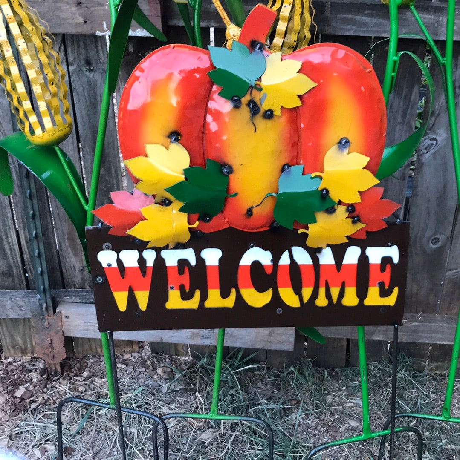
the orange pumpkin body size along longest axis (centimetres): 46
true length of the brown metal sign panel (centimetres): 59
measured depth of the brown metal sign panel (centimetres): 123
